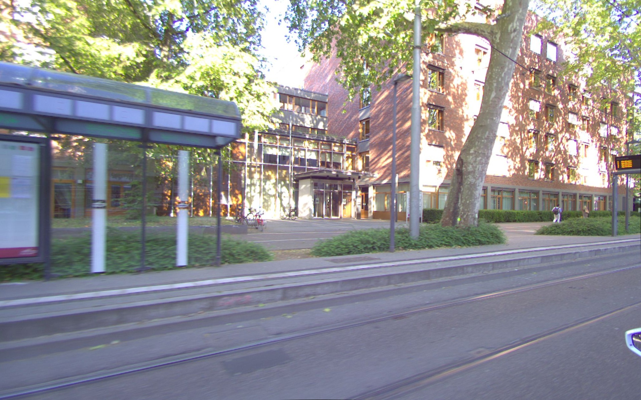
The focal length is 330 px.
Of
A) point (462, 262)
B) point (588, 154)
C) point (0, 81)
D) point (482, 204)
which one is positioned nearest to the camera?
point (0, 81)

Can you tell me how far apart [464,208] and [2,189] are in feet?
36.6

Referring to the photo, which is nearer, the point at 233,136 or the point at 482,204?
the point at 233,136

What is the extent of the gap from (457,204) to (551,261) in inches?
131

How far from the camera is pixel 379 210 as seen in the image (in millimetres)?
29257

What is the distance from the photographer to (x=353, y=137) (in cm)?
3236

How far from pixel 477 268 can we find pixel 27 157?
8321 mm

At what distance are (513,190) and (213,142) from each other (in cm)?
3358

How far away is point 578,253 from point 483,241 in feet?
7.92

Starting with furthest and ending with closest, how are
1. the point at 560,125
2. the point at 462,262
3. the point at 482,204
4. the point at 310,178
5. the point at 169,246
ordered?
the point at 560,125 → the point at 482,204 → the point at 310,178 → the point at 462,262 → the point at 169,246

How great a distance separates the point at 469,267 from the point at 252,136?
23687 millimetres

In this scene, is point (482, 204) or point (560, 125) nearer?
point (482, 204)

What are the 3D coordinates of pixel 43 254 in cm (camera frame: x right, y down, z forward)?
(-432, 77, 507)

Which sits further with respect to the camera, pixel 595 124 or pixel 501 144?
pixel 595 124

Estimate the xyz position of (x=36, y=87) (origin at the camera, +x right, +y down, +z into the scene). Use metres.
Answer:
(-3.54, -1.37, 4.07)

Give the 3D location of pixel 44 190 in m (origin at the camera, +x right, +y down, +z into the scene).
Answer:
(-4.34, -0.18, 5.13)

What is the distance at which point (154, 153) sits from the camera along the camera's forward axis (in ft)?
42.3

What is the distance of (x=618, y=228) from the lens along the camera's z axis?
16.5 m

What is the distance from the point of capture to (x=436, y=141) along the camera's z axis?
26.8 metres

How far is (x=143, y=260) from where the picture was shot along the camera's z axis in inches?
245

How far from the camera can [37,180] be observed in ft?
16.5

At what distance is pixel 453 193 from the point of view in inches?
444

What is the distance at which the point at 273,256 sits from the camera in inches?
356
